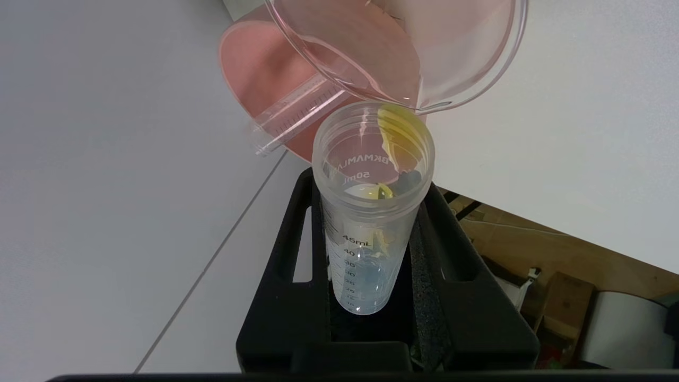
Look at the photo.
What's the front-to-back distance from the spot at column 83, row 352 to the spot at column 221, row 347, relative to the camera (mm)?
Something like 188 mm.
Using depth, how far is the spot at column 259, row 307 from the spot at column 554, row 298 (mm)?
About 2476 mm, straight-line.
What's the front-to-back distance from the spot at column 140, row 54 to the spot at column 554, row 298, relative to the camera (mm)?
by 1802 mm
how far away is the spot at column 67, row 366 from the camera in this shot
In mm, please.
Close to 298 mm.
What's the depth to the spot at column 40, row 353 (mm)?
Around 273 mm.
